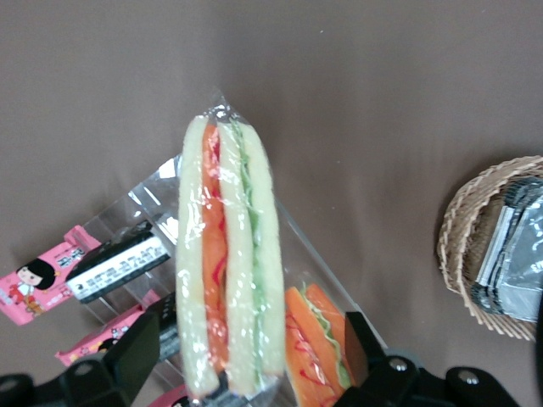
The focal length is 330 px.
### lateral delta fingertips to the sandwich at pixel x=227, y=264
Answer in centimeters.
left 1.3 cm

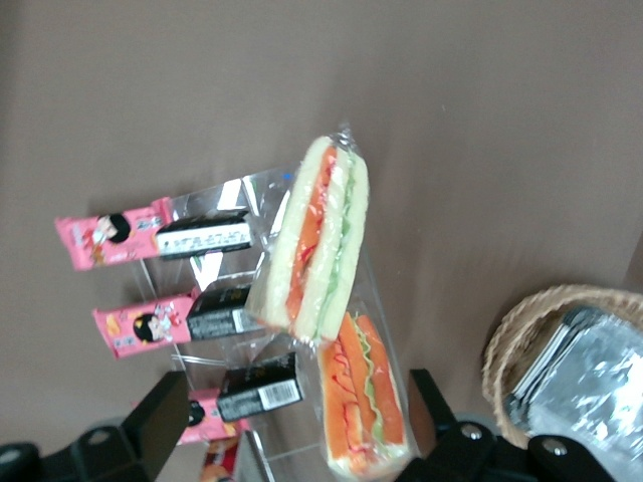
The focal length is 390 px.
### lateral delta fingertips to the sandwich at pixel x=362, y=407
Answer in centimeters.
right 3.2 cm

